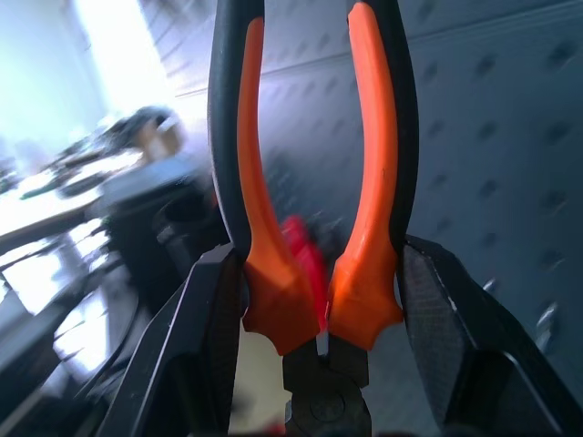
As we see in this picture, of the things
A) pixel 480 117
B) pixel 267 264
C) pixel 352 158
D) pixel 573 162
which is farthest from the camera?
pixel 352 158

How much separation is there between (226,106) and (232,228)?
28 millimetres

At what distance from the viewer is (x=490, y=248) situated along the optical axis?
0.16 m

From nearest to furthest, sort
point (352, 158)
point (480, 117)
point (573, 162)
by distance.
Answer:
point (573, 162) → point (480, 117) → point (352, 158)

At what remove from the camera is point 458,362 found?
0.213 ft

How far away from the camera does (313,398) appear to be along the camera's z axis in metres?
0.09

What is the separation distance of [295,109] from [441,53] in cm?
12.8

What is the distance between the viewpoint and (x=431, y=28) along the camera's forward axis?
0.15 m

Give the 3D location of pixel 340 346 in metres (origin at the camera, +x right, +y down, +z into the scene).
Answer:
(0.014, 0.033, 0.092)

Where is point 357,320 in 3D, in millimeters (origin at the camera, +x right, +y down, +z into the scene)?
(18, 26, 89)

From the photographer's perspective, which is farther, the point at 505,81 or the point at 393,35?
the point at 505,81

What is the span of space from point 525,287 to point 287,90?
19.6 cm

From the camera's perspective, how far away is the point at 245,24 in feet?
0.25

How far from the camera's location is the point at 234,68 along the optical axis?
0.08 metres

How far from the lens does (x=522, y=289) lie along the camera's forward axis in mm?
151

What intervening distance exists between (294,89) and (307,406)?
0.22m

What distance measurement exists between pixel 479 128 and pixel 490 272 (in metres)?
0.07

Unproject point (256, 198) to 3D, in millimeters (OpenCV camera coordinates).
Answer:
(-7, -5, 85)

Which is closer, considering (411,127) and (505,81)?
(411,127)

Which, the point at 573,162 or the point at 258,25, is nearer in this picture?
the point at 258,25

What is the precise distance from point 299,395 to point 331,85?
182mm

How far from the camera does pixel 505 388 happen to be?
2.44 inches

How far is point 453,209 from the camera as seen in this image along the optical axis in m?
0.17
